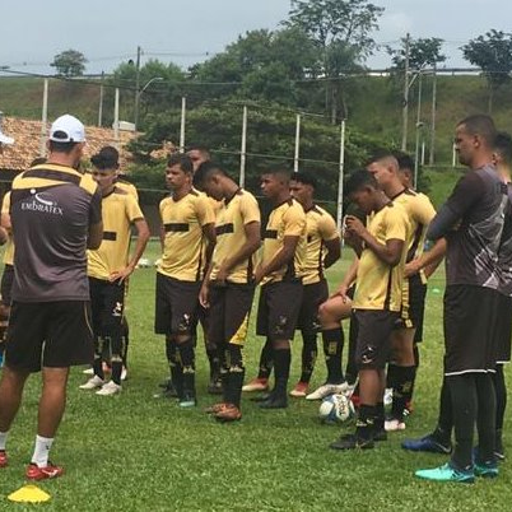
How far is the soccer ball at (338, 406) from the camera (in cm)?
805.1
